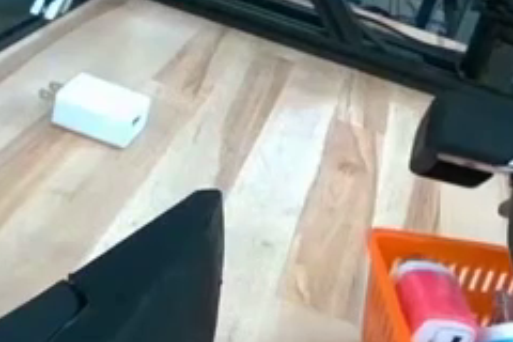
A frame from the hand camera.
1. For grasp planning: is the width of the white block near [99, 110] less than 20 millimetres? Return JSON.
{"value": false}
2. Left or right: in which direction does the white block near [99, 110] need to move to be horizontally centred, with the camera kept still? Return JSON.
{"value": "right"}
